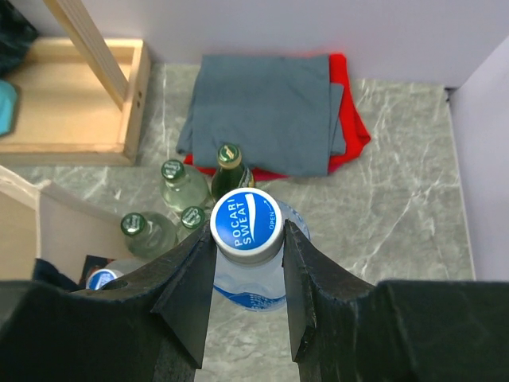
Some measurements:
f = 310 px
the Pocari Sweat bottle cap at (246, 219)_width: 29 millimeters
direct distance the beverage at (184, 187)–the Pocari Sweat bottle cap at (246, 219): 285 millimeters
